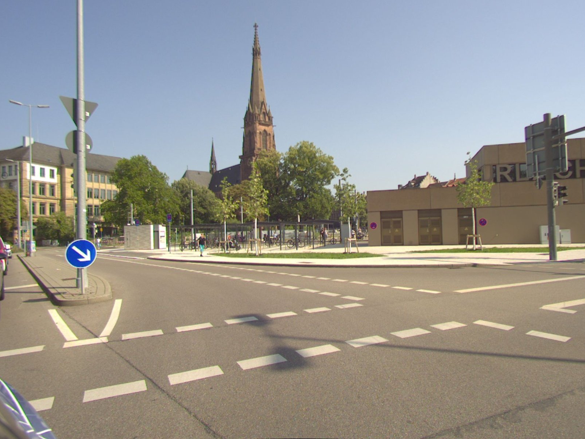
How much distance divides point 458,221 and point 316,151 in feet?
167

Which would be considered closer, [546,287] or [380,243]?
[546,287]

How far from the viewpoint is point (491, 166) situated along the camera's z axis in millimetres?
27571

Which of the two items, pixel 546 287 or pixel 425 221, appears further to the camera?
pixel 425 221

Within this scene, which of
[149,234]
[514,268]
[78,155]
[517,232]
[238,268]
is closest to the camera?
[78,155]

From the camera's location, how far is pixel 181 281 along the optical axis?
1084cm

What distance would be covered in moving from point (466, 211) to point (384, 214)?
6.29 m

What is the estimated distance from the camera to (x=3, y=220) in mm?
73555

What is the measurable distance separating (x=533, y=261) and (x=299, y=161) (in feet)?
204

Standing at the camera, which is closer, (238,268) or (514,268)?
(514,268)

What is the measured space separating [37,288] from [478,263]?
14638mm

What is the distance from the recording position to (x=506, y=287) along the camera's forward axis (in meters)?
8.00

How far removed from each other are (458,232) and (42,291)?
27.1 m

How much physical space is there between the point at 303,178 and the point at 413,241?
50.9 m

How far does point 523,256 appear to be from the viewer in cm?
1660

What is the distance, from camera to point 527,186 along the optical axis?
26.8 m

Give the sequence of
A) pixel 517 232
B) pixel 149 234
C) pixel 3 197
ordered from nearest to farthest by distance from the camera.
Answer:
pixel 517 232 → pixel 149 234 → pixel 3 197

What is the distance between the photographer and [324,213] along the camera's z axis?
7674 cm

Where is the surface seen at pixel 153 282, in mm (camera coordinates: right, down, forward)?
(-4055, 1773, 10781)

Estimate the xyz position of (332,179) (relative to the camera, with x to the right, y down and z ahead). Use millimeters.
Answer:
(8585, -8237, 76964)

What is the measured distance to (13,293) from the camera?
9702mm

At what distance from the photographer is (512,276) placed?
10.0 metres

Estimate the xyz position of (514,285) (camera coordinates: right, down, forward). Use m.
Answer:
(5.01, 1.45, 8.08)
